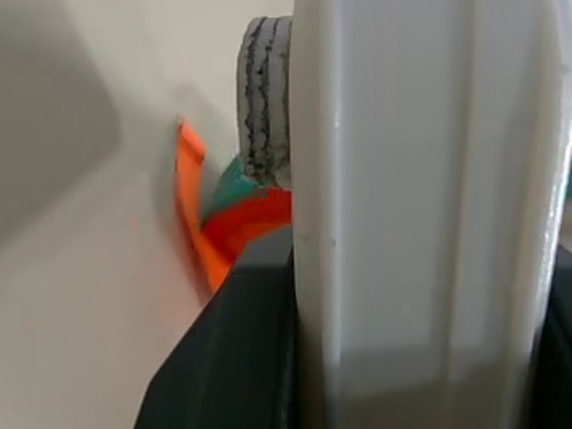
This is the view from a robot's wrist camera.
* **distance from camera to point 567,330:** 6.4 centimetres
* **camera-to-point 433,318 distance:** 6.5 centimetres
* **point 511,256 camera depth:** 6.2 centimetres
